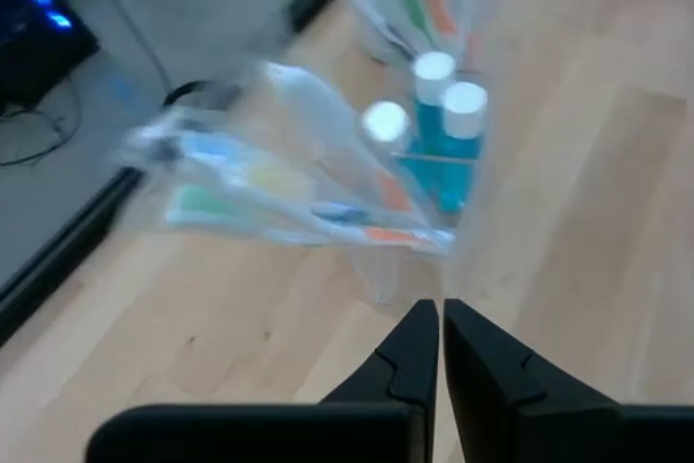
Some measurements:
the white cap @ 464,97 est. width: 2.1 centimeters
